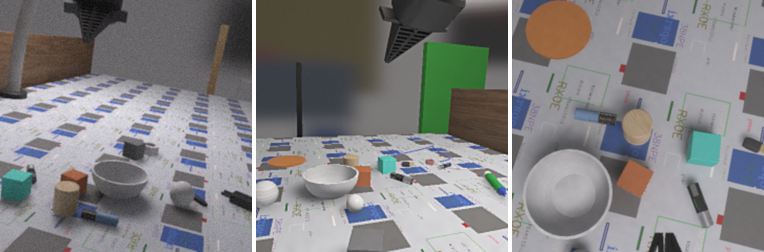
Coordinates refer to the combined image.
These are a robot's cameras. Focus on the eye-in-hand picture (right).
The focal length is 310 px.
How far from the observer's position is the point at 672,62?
1.341 ft

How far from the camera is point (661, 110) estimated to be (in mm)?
390

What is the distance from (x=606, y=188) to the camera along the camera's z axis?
1.115ft

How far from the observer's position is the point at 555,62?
40.8 centimetres

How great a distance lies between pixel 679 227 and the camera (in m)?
0.349

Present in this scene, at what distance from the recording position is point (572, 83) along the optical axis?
40.0 centimetres

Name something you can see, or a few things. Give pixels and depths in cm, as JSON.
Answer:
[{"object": "block", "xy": [704, 149], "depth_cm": 34.3}, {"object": "plug", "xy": [755, 146], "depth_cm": 36.6}, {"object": "bowl", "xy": [567, 194], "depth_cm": 35.6}, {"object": "cube", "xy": [634, 178], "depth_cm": 33.5}, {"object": "battery", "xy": [700, 205], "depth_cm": 34.3}, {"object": "cylinder", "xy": [637, 126], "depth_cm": 34.3}]

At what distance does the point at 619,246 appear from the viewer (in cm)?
34.3
